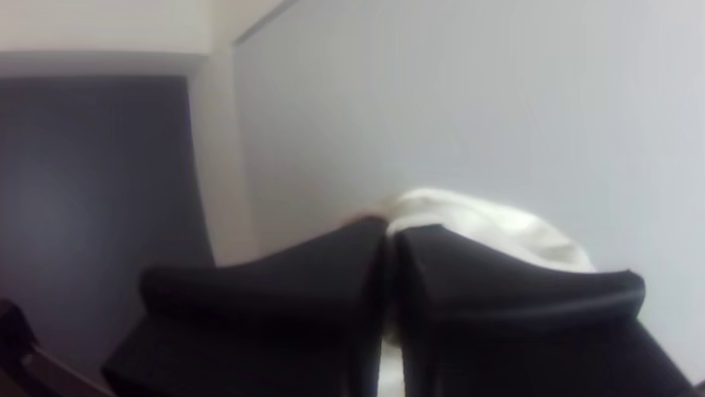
Question: Is the spot at (137, 158) at less than 11 feet from the camera?
Answer: Yes

Question: please estimate depth for the spot at (141, 229)
No need to be exact.
Answer: 5 feet

Question: Depth estimate for the spot at (122, 180), please. No need to be exact.
Answer: 5 feet

Question: Range to the spot at (380, 170)? No need to be exact.
Answer: 3 feet

Question: Need depth of the spot at (153, 96) from the camera. No need to be exact.
Answer: 5 feet

